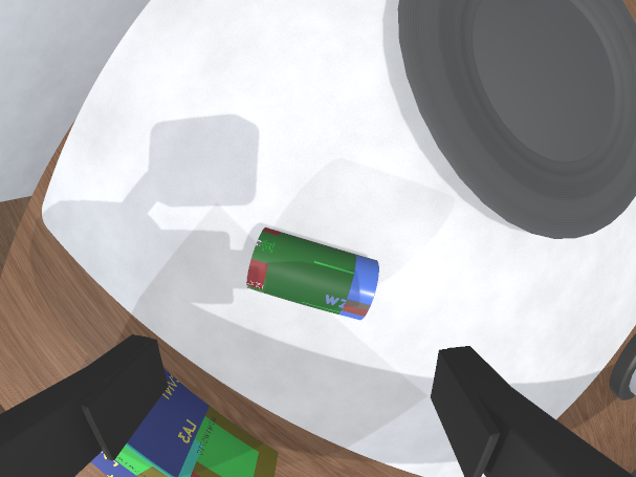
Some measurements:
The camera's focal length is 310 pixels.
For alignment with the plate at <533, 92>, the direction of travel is right.
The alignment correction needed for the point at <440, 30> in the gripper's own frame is seven centimetres to the right and thirteen centimetres up.
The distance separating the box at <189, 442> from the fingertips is sixteen centimetres.
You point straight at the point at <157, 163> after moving nine centimetres to the left and six centimetres up.
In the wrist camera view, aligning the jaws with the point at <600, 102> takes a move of twenty centimetres to the right and eleven centimetres up.
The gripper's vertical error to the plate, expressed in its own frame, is eleven centimetres up.
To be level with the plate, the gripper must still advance nine centimetres.
